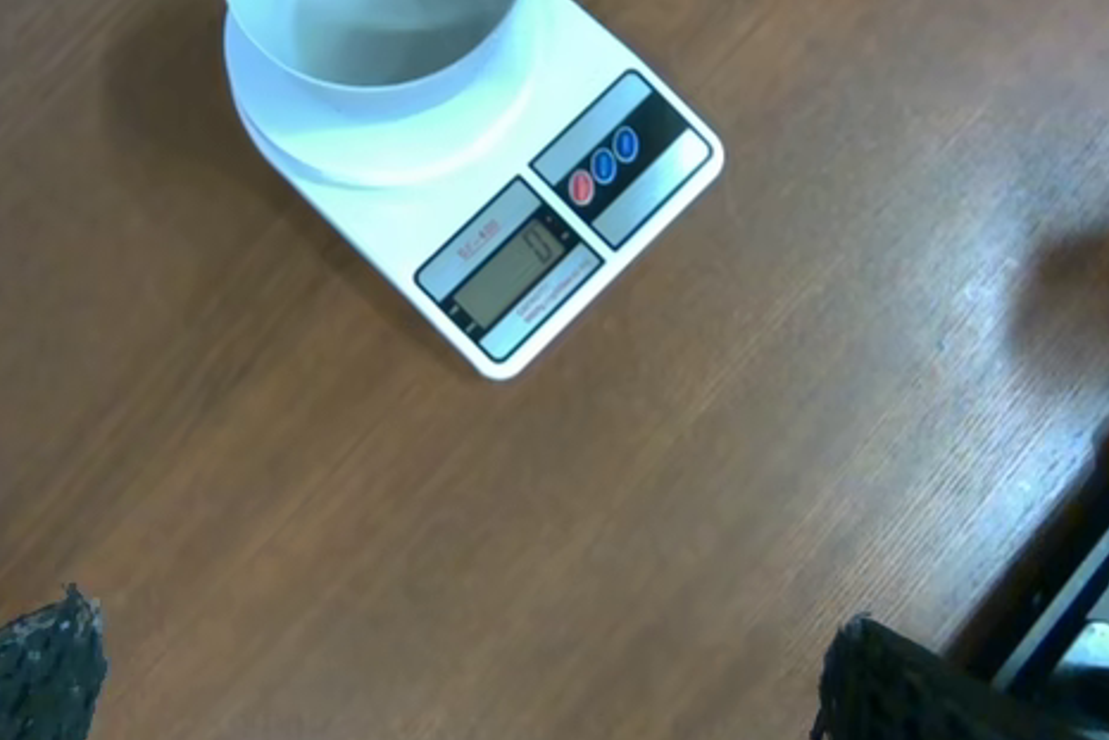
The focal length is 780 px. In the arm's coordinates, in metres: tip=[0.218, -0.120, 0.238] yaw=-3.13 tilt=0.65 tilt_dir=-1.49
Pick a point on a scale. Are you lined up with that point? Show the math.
Scale: pixel (503, 193)
Spot straight below the gripper: (504, 565)
Gap right in the image ≈ 0.001 m
Gap up in the image ≈ 0.163 m
Image right, in the arm's axes = (cos(yaw), sin(yaw)) = (cos(-3.13), sin(-3.13)) = (-1.000, -0.012)
Image up, in the arm's axes = (-sin(yaw), cos(yaw)) = (0.012, -1.000)
Move = gap right * image right + gap up * image up = 0.001 * (-1.000, -0.012) + 0.163 * (0.012, -1.000) = (0.001, -0.163) m
Target = tip + move = (0.218, -0.120) + (0.001, -0.163) = (0.219, -0.283) m
Distance to move = sqrt(0.001^2 + (-0.163)^2) = 0.163 m
Lined up (within 0.02 m)? 0.163 >= 0.02, so no
